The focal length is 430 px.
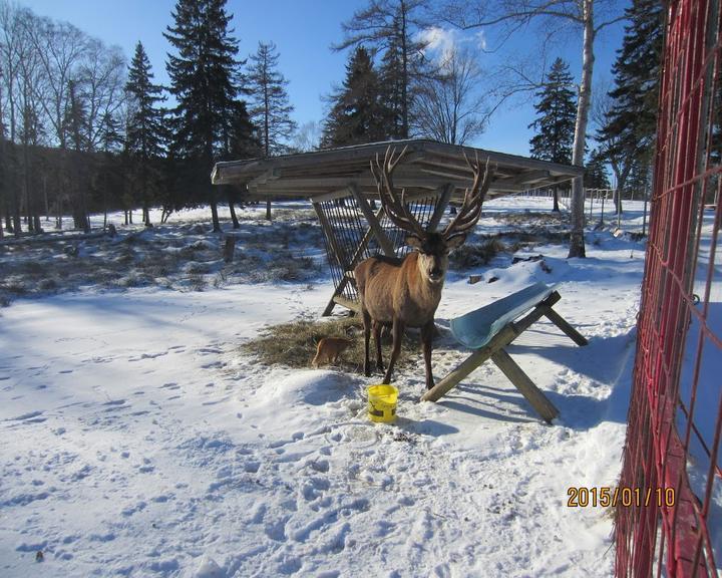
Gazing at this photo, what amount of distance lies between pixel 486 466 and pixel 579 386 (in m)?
1.87

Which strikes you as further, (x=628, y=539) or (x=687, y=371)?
(x=687, y=371)

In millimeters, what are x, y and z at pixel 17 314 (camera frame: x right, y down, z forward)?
(-7503, 559, 9461)

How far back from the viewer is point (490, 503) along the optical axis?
3.09 m

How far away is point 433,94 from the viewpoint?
1952 centimetres

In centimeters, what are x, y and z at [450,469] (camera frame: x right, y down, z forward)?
(72, 145, 349)

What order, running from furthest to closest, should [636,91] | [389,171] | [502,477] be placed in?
1. [636,91]
2. [389,171]
3. [502,477]

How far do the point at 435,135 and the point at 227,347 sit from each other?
2414 cm

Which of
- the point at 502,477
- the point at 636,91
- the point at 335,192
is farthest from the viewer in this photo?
the point at 636,91

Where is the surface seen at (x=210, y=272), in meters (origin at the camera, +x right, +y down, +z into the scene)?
(-5.16, -0.57, 14.80)

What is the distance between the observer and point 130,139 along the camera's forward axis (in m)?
31.0

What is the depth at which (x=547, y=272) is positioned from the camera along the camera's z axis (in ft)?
36.7

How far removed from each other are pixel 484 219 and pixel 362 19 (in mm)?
14801

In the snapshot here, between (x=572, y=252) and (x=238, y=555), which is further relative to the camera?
(x=572, y=252)

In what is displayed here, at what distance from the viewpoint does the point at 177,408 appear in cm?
453

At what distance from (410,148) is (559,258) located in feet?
30.9

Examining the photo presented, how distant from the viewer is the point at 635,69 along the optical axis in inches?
890

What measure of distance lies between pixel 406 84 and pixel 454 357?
52.1 feet

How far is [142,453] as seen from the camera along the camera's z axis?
11.9 feet

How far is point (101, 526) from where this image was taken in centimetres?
274

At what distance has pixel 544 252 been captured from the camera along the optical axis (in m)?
14.9

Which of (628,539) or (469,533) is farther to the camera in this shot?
(469,533)

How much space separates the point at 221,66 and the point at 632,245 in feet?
78.2
